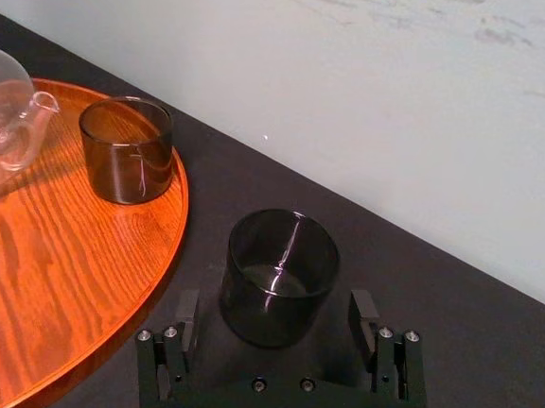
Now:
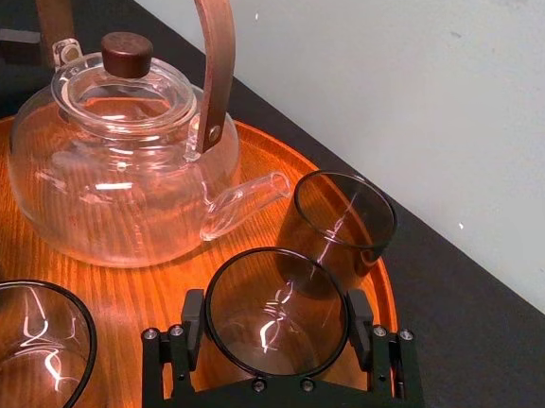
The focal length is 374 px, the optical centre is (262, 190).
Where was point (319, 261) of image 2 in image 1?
[114, 171]
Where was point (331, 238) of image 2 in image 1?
[111, 144]
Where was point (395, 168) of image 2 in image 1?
[208, 101]
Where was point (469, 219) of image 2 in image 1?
[267, 129]
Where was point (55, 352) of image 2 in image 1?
out of view
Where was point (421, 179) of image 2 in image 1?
[228, 105]
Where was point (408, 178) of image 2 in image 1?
[219, 107]
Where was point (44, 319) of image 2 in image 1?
out of view
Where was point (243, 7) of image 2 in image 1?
out of view
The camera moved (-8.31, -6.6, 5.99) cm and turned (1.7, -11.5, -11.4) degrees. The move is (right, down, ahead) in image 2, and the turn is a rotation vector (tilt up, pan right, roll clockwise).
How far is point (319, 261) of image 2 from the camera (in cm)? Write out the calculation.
Same point in image 1: (114, 171)
Lens distortion: small
Without the rotation = (114, 171) rotated by (-1.7, 11.5, 11.4) degrees = (200, 163)
Disparity in x = 200 - 319 = -119 px
Pixels from centre = 200 - 262 = -62 px
Depth = (focal length * move right - pixels from centre * move ahead) / disparity = (374 * (-8.31) - (-62) * 5.99) / (-119) = (-3107.94 - (-371.38)) / (-119) = -2736.56 / (-119) = 23.0 cm
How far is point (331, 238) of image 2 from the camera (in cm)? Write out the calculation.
Same point in image 1: (111, 144)
Lens distortion: small
Without the rotation = (111, 144) rotated by (-1.7, 11.5, 11.4) degrees = (203, 137)
Disparity in x = 203 - 331 = -128 px
Pixels from centre = 203 - 262 = -59 px
Depth = (focal length * move right - pixels from centre * move ahead) / disparity = (374 * (-8.31) - (-59) * 5.99) / (-128) = (-3107.94 - (-353.41)) / (-128) = -2754.53 / (-128) = 21.5 cm
